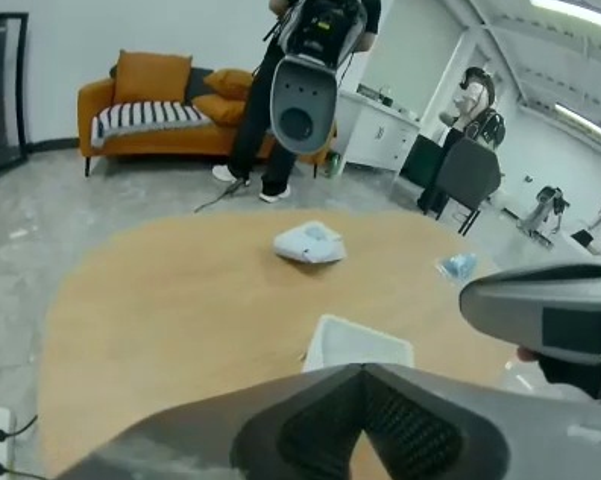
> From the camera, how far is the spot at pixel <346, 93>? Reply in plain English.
6.5 feet or so.
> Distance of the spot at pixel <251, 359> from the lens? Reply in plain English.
Looks like 0.7 feet.
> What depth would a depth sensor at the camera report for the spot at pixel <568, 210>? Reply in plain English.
The spot at pixel <568, 210> sits about 8.7 feet away.
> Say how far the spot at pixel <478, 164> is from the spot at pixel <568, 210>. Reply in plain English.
Just about 14.7 feet.
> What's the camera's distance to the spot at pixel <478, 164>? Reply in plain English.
Roughly 3.8 feet from the viewpoint.
